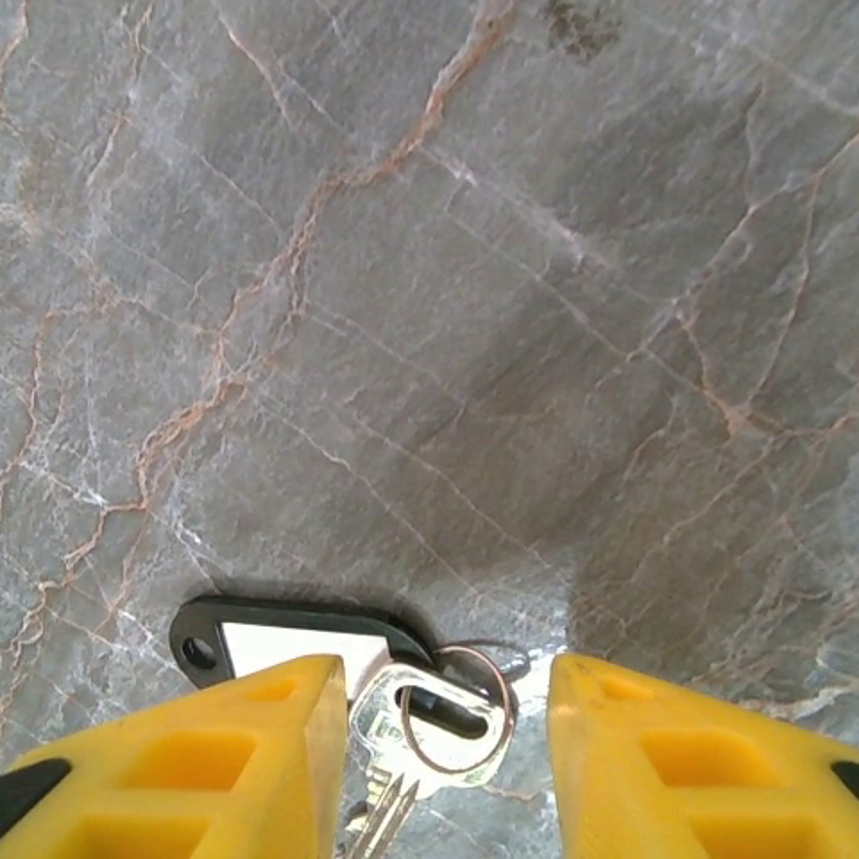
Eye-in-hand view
the silver key fingertip range ... 35 millimeters.
